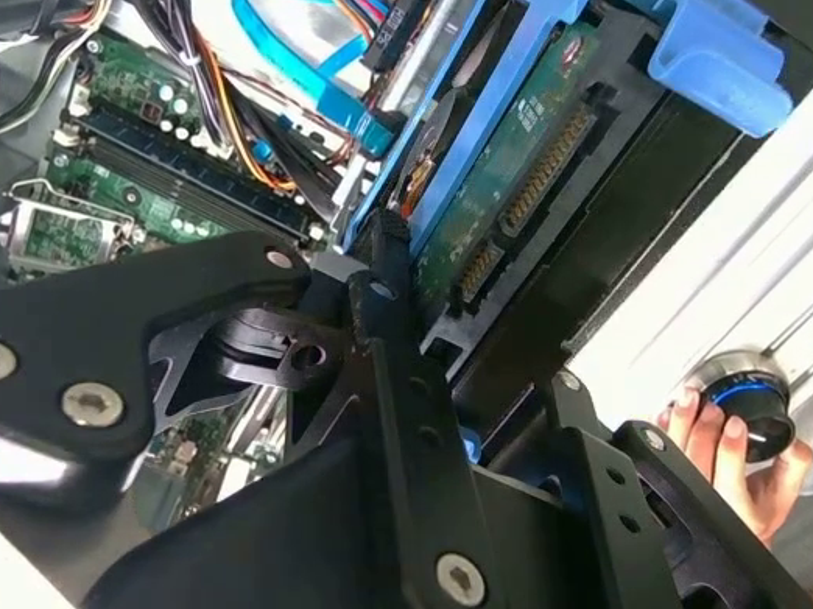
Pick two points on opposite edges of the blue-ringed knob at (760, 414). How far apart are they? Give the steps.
Actual size ≈ 7.7 cm
Edges: (717, 353), (786, 450)
Size in the image = √((786 - 717)² + (450 - 353)²) = 119 px
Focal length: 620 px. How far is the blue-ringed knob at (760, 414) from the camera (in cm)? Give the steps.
Distance = focal length · actual size / size in the image = 620 · 7.7 / 119 = 40.1 cm
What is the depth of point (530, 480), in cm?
10.6
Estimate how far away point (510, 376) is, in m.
0.122
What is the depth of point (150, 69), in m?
0.333
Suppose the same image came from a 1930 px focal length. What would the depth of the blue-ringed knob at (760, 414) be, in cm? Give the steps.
Distance = focal length · actual size / size in the image = 1930 · 7.7 / 119 = 124.9 cm
